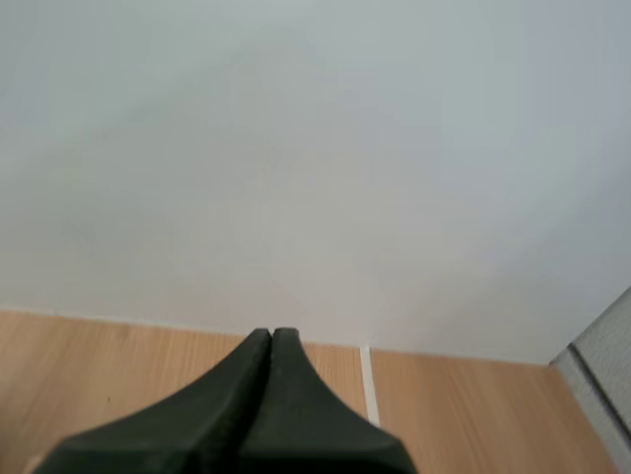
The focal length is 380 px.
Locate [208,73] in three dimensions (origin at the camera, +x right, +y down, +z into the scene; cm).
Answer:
(-7.5, -11.4, 25.9)

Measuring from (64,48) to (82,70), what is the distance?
0.048ft

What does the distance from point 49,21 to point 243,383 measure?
0.896ft

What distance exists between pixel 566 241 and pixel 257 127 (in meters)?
0.312

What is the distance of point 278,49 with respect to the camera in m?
0.251

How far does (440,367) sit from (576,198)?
248 mm

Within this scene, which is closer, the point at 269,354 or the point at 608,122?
the point at 269,354

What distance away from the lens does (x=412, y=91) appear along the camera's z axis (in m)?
0.272

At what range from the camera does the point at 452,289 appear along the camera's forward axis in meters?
0.410

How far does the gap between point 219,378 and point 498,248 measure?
356 mm

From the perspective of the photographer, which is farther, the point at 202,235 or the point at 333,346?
the point at 333,346

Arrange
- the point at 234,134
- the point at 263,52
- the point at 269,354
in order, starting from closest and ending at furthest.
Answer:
the point at 269,354 < the point at 263,52 < the point at 234,134

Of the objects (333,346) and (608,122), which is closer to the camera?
(608,122)

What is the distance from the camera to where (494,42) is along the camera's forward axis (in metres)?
0.252

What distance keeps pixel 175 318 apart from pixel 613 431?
508mm

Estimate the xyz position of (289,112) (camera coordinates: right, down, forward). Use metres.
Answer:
(-0.021, -0.094, 0.279)

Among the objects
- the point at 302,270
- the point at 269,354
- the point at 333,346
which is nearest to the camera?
the point at 269,354

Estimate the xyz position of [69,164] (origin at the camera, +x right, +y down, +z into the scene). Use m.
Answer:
(-0.196, -0.060, 0.299)

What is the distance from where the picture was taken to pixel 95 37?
241 mm

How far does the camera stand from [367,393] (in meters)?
0.424

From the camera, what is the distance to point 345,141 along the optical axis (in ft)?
0.969

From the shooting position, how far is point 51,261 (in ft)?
1.202

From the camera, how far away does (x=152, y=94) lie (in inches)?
10.49
